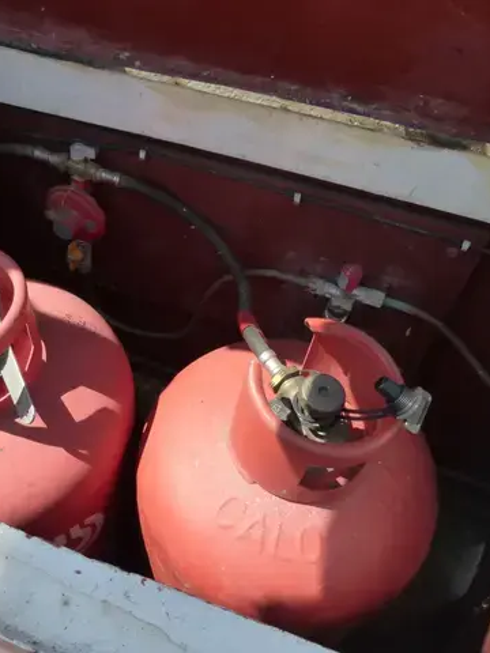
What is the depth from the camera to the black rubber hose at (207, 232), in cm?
106.1
